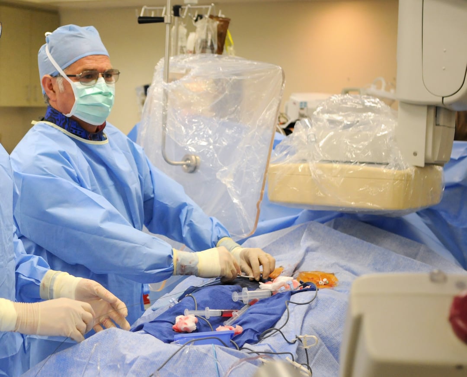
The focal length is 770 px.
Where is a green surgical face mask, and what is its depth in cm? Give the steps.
Position in the image: (89, 98)
Edges: (45, 46), (107, 116)
Size in pixels = √((107 - 45)² + (116 - 46)²) = 94 px
Physical size ≈ 29.5 cm
Distance from the camera = focal length × physical size / size in pixels = 770 × 29.5 / 94 = 241.6 cm
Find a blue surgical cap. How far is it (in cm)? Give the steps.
Position in the image: (69, 47)
Edges: (37, 61), (98, 34)
Size in pixels = √((98 - 37)² + (61 - 34)²) = 67 px
Physical size ≈ 20.9 cm
Distance from the camera = focal length × physical size / size in pixels = 770 × 20.9 / 67 = 240.2 cm
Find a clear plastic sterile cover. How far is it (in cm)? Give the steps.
Position in the image: (216, 131)
Edges: (199, 53), (238, 237)
Size in pixels = √((238 - 199)² + (237 - 53)²) = 188 px
Physical size ≈ 74.6 cm
Distance from the camera = focal length × physical size / size in pixels = 770 × 74.6 / 188 = 305.5 cm
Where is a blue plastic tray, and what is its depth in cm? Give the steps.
Position in the image: (204, 336)
Edges: (174, 338), (233, 336)
Size in pixels = √((233 - 174)² + (338 - 336)²) = 59 px
Physical size ≈ 14.2 cm
Distance from the camera = focal length × physical size / size in pixels = 770 × 14.2 / 59 = 185.3 cm
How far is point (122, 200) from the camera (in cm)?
248.8
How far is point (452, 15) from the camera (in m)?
2.097
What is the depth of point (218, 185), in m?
3.019
